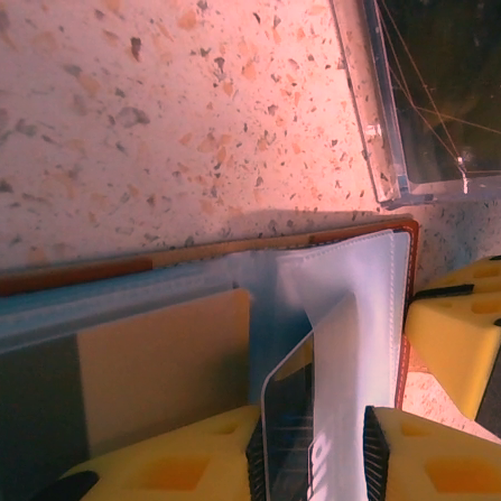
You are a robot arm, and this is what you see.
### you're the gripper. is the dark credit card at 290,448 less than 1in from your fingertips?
Yes

